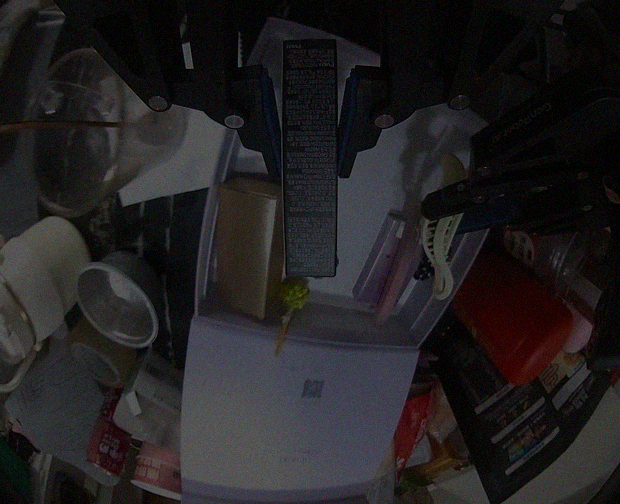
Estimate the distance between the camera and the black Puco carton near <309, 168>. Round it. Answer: 0.10 m
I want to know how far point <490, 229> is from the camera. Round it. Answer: 0.25 m
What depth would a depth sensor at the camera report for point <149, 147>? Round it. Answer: 0.13 m
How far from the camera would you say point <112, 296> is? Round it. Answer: 0.21 m
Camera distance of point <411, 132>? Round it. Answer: 0.19 m
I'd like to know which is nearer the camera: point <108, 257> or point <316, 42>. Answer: Point <316, 42>
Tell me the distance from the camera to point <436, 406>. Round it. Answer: 0.28 m
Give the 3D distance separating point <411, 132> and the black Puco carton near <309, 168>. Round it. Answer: 0.14 m
